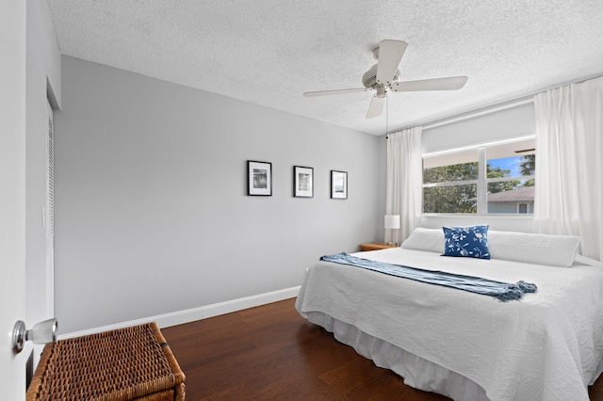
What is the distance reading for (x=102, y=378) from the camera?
1.22 metres

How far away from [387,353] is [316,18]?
2.45 metres

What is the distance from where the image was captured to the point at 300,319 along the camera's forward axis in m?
3.13

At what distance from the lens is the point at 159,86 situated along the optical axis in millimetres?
2961

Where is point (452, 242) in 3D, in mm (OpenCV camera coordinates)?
(1677, 465, 3260)

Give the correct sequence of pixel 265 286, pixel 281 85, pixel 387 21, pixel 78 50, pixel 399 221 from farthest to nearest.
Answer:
pixel 399 221 > pixel 265 286 > pixel 281 85 > pixel 78 50 > pixel 387 21

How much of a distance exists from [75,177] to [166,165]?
0.75 m

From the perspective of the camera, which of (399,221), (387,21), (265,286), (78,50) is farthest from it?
(399,221)

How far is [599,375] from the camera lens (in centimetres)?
204

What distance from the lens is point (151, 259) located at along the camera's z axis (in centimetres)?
288

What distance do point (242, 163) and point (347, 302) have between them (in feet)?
6.50

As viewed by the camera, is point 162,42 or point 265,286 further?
point 265,286

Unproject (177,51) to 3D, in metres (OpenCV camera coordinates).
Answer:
(-1.03, -1.24, 2.45)

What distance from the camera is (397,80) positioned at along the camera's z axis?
2.39 m

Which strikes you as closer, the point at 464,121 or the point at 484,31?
the point at 484,31

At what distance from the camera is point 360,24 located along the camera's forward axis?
208 cm

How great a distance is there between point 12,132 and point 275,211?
10.6 feet

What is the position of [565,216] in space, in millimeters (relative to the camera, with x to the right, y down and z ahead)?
(2686, 168, 2988)

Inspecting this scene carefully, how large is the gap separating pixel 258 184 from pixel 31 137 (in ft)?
7.87

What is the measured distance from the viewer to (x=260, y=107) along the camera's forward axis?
3.66 m

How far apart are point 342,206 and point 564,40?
118 inches

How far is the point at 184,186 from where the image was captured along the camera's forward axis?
10.1ft

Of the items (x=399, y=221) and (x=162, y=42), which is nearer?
(x=162, y=42)
